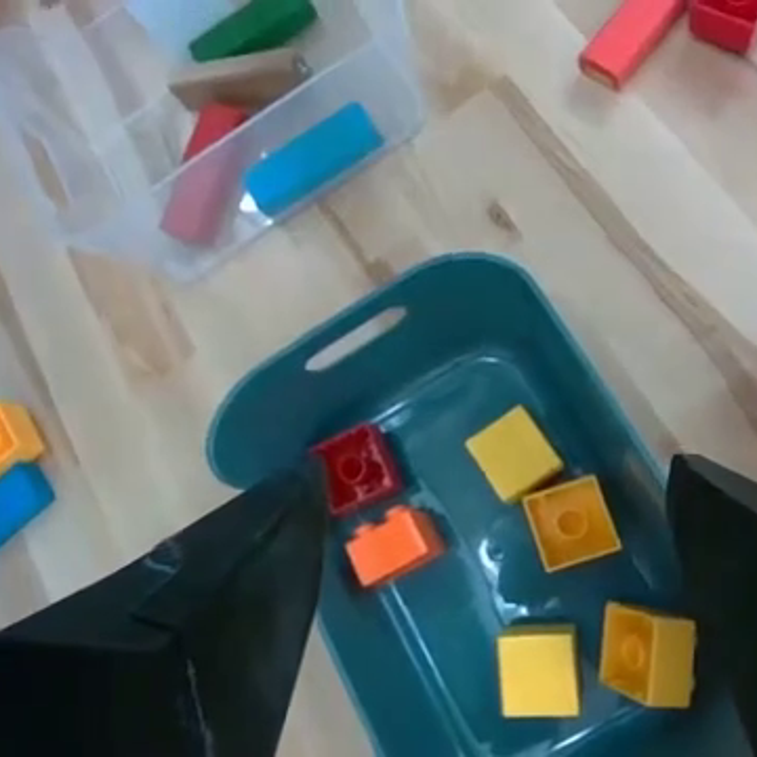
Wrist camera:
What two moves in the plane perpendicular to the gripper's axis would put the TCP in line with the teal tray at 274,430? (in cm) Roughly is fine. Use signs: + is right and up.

-8, -7

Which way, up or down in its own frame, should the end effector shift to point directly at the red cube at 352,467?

down

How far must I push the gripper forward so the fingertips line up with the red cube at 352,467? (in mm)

181

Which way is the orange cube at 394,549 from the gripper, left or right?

left

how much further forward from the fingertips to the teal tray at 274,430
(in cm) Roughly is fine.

17

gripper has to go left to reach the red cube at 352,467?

yes

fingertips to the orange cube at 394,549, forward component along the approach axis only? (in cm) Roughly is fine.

15

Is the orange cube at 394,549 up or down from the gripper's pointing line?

down

